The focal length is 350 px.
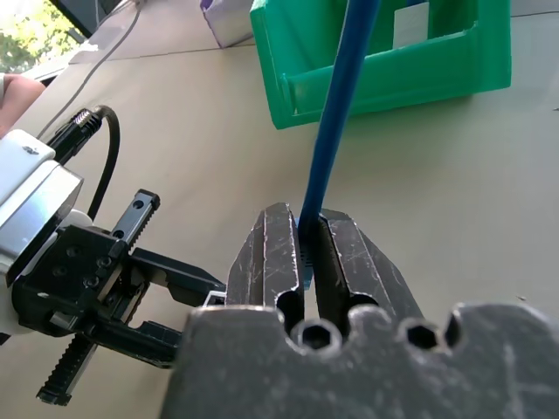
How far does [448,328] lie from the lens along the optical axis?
0.050 m

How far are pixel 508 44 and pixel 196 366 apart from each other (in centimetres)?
18.4

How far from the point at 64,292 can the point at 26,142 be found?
0.196 feet

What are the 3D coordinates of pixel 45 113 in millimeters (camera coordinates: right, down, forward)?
(-357, -155, 541)

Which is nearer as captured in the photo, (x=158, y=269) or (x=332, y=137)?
(x=332, y=137)

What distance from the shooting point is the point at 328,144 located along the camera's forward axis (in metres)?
0.071

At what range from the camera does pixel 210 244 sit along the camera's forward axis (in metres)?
0.211

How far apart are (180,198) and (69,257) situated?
111 millimetres

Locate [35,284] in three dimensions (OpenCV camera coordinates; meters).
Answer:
(-0.094, 0.029, 0.137)

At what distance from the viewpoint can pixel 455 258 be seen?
14.4cm

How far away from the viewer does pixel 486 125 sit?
6.72 inches

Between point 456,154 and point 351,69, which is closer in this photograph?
point 351,69

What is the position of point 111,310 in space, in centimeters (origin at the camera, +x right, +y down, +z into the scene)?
(-7.5, 4.6, 16.1)

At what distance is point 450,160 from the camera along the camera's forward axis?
169 mm

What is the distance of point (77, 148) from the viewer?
14.4cm

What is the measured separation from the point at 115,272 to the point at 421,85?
172 mm

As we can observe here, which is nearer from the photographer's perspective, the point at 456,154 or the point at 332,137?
the point at 332,137

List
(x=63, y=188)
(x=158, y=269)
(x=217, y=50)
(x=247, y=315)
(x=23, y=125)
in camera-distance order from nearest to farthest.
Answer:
(x=247, y=315), (x=63, y=188), (x=158, y=269), (x=217, y=50), (x=23, y=125)

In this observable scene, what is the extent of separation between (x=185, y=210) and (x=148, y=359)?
11.5 centimetres

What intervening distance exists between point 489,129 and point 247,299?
16.4cm

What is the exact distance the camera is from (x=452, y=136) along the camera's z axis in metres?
0.176

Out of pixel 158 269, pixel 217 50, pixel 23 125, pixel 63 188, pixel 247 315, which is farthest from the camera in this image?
pixel 23 125

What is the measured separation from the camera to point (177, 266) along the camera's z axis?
6.78 inches
